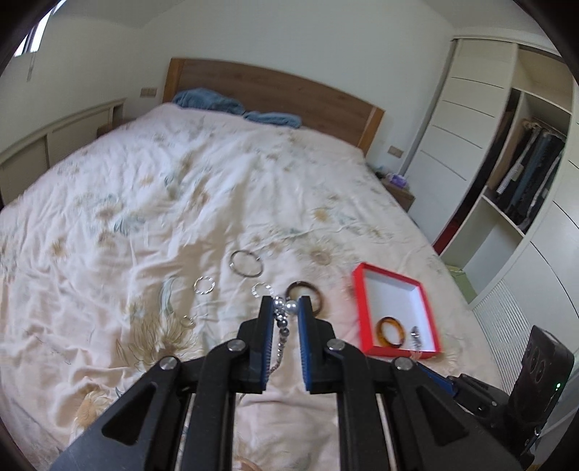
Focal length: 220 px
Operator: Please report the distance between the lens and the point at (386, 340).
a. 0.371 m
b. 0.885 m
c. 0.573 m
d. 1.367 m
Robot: a
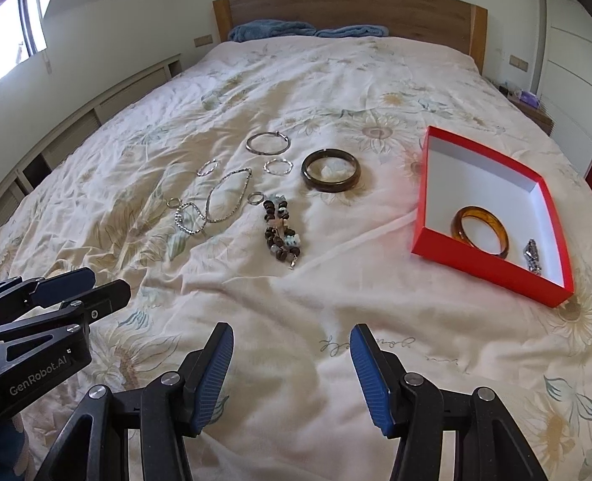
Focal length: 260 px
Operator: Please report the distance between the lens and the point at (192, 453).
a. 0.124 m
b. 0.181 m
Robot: a
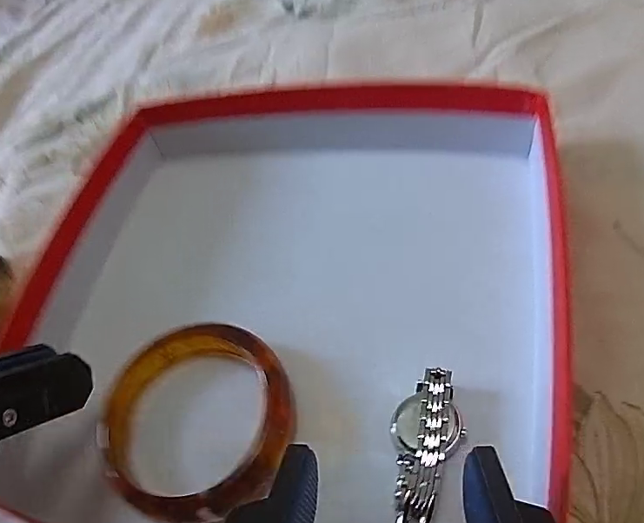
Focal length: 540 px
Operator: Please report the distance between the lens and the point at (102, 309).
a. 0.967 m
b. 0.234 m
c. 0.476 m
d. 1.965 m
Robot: b
